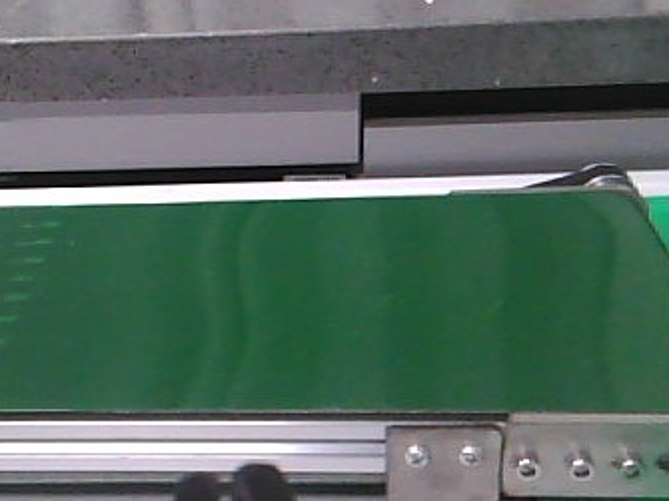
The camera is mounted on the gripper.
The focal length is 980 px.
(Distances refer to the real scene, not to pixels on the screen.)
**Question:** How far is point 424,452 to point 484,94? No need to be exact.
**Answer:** 35 centimeters

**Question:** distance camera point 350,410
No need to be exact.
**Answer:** 30 centimeters

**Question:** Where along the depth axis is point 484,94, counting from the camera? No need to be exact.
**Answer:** 61 centimeters

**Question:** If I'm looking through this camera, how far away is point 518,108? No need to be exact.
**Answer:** 61 centimeters

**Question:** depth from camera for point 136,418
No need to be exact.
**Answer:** 30 centimeters

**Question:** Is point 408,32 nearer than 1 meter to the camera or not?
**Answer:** yes

